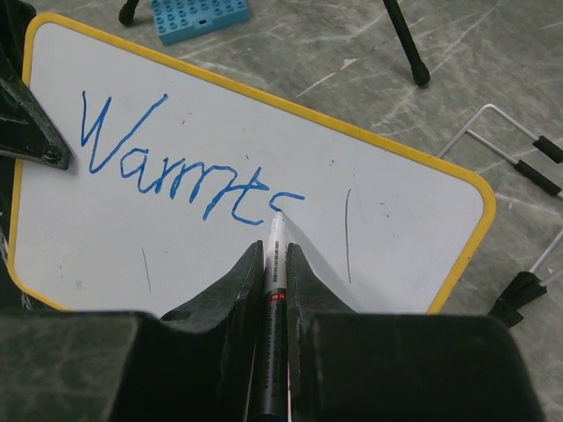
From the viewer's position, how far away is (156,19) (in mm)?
470

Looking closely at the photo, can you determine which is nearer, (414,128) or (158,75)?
(158,75)

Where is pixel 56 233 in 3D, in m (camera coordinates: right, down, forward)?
(-0.166, 0.017, 0.247)

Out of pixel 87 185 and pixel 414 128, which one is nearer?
pixel 87 185

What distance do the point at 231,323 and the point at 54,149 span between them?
0.21m

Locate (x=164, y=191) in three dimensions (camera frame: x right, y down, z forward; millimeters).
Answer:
(-77, -11, 215)

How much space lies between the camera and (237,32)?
478mm

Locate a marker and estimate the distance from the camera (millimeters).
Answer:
(276, 294), 117 millimeters

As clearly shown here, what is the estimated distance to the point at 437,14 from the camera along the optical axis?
0.46 meters

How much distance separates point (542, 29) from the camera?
44.0cm

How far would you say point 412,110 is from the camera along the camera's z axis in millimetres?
423

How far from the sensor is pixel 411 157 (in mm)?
171

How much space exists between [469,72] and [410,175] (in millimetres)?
345

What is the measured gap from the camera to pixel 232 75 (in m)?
0.46

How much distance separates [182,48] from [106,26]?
0.428 ft

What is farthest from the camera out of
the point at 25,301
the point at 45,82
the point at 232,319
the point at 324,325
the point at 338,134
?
the point at 25,301

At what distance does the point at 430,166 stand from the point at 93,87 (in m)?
0.20

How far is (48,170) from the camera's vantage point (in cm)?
23.6
